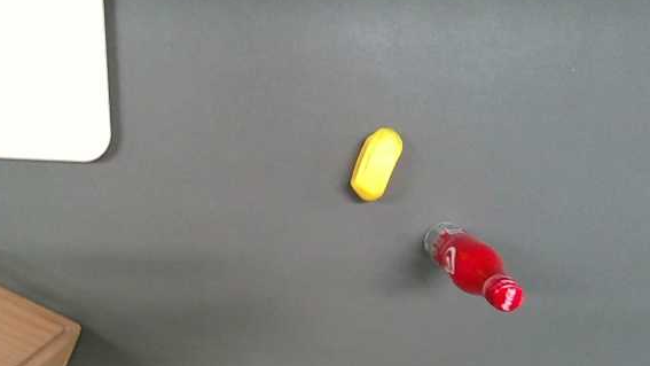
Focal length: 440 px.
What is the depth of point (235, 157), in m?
0.525
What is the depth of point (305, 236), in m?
0.547
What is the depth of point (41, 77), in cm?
50.4
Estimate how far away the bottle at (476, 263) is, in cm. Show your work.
True span: about 5.1 cm
Edges: (460, 289), (488, 247)
Apparent span = sqrt((488 - 460)^2 + (289 - 247)^2) = 50 px
Depth = focal length * true span / apparent span = 440 * 5.1 / 50 = 44.9 cm
